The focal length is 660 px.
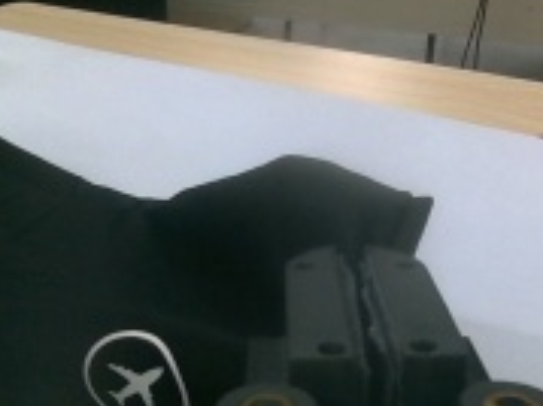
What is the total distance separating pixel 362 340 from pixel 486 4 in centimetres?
144.2

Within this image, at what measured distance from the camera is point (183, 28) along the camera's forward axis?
0.561 m

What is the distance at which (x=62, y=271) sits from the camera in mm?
166

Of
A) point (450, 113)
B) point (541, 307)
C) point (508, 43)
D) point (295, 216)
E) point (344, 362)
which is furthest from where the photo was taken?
point (508, 43)

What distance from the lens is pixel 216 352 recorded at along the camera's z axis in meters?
0.134

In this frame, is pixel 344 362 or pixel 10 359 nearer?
pixel 344 362

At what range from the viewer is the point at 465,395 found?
0.070m

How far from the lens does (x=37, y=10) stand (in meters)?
0.636

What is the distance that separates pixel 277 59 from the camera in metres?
0.493

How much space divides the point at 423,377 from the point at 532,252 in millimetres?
207

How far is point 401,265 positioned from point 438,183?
213mm

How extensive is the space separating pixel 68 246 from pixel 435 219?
0.558 ft

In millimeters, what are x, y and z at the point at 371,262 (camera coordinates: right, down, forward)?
(16, 10, 106)

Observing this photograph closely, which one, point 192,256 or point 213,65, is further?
point 213,65

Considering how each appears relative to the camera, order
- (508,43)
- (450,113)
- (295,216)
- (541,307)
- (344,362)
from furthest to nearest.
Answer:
(508,43)
(450,113)
(541,307)
(295,216)
(344,362)

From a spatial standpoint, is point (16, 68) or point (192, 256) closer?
point (192, 256)

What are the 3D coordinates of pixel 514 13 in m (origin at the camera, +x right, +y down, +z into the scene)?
(0.500, -0.387, 1.376)

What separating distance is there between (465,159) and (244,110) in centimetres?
13.1

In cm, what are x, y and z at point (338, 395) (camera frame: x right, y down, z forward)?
(0.8, 2.3, 7.6)

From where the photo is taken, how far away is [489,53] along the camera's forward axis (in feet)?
4.743

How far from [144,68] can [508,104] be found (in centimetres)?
23.4

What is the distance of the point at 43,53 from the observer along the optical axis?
0.490 m

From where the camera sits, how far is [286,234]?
0.136 meters
